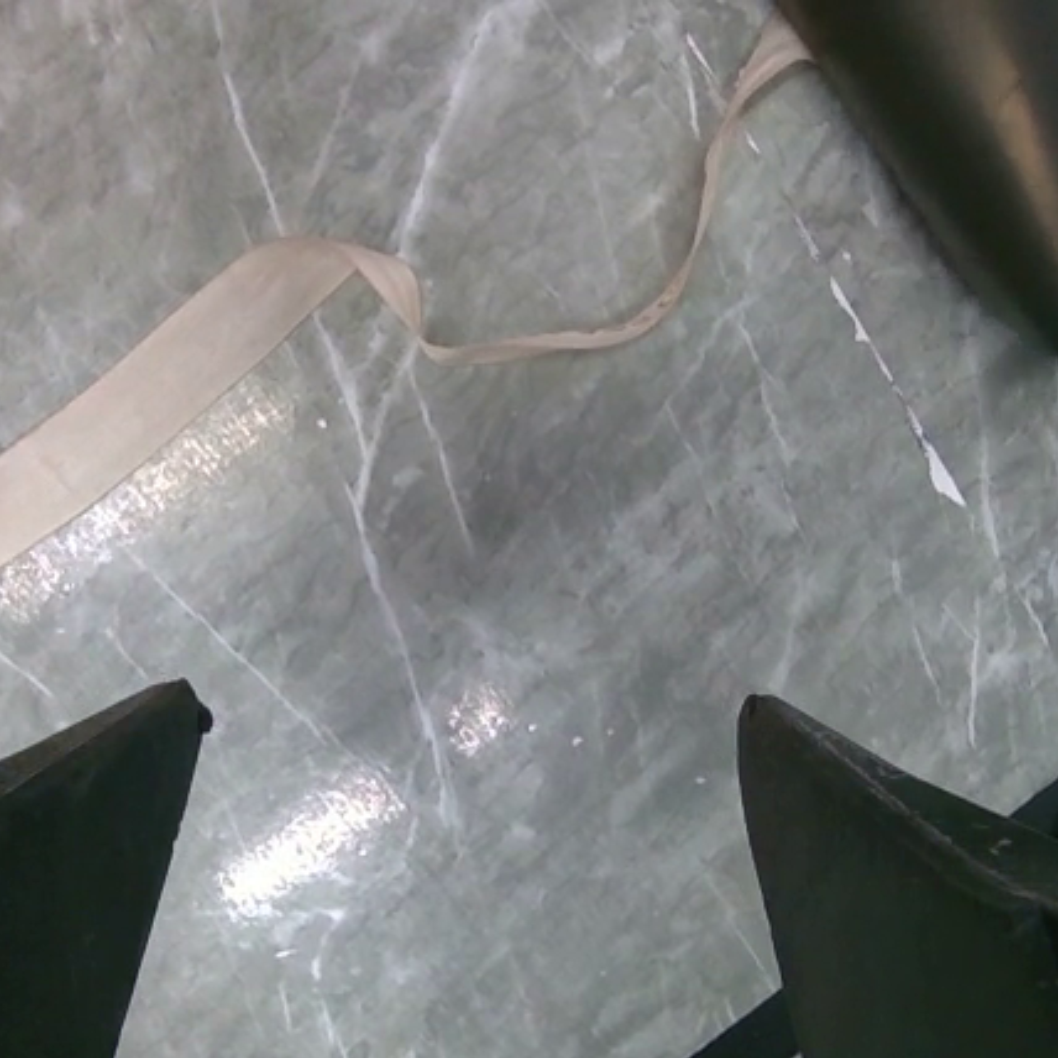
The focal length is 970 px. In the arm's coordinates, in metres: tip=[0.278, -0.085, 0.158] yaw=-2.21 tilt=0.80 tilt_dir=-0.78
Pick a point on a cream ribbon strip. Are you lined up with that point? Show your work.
Cream ribbon strip: at (95, 443)
Going straight down, the gripper lands at: (413, 612)
Error right in the picture ≈ -0.091 m
Error up in the picture ≈ 0.049 m
Picture right, in the arm's axes = (cos(yaw), sin(yaw)) = (cos(-2.21), sin(-2.21)) = (-0.597, -0.803)
Picture up, in the arm's axes = (-sin(yaw), cos(yaw)) = (0.803, -0.597)
Move = error right × picture right + error up × picture up = -0.091 × (-0.597, -0.803) + 0.049 × (0.803, -0.597) = (0.094, 0.044) m
New position = tip + move = (0.278, -0.085) + (0.094, 0.044) = (0.372, -0.041) m
Length of the move = √(0.094² + 0.044²) = 0.104 m
Lined up (within 0.02 m)? 0.104 ≥ 0.02, so no
